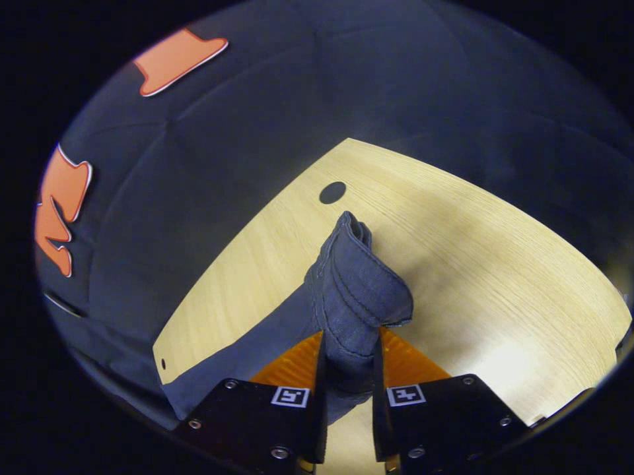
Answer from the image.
Q1. Camera-to-waistband seen at (353, 290) range? Answer in a sentence.
A1. Relative to the camera, the waistband seen at (353, 290) sits at a depth of 13.9 cm.

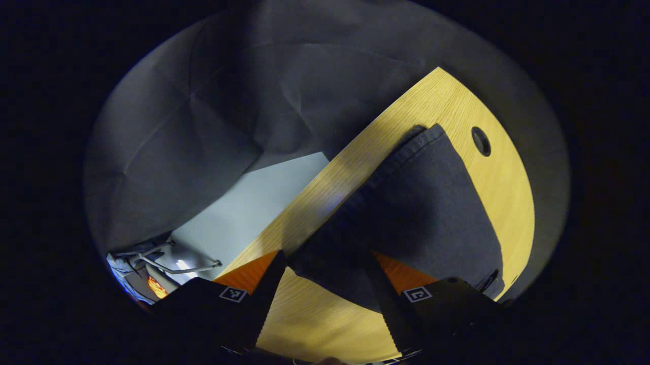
Q2. Camera-to-jeans seen at (422, 213) range? Answer in a sentence.
A2. Relative to the camera, the jeans seen at (422, 213) sit at a depth of 14.4 cm.

